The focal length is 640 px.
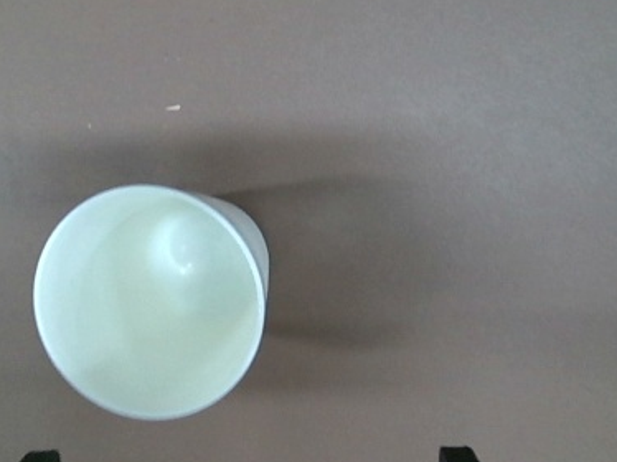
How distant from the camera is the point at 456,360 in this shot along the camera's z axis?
27.8 centimetres

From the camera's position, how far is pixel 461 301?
0.275m

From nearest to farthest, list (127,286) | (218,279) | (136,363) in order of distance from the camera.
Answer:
(136,363) < (127,286) < (218,279)

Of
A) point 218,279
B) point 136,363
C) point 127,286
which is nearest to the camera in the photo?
point 136,363

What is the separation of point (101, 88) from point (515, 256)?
7.58 inches

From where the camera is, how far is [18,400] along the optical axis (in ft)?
0.975

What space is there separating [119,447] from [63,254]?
0.126m

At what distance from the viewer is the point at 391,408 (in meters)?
0.283

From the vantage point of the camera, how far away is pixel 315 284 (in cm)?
27.9

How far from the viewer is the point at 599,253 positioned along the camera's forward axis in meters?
0.268

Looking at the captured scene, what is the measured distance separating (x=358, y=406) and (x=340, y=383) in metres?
0.013

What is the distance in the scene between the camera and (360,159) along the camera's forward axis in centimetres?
27.1

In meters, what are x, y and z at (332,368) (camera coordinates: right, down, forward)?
(0.010, 0.061, 0.283)

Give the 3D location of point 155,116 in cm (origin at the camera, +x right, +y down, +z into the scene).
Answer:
(-6.7, -5.0, 27.6)

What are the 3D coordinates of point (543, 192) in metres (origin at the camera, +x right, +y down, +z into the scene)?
(0.097, -0.016, 0.267)

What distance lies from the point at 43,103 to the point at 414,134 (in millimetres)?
163

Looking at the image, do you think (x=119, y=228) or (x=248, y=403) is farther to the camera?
(x=248, y=403)

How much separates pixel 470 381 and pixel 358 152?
11.0cm

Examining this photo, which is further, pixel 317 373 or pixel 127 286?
pixel 317 373

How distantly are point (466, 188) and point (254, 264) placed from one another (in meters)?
0.112

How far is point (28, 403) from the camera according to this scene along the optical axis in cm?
29.7

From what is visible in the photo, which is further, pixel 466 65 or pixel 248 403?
pixel 248 403

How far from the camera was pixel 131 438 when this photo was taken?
0.295m
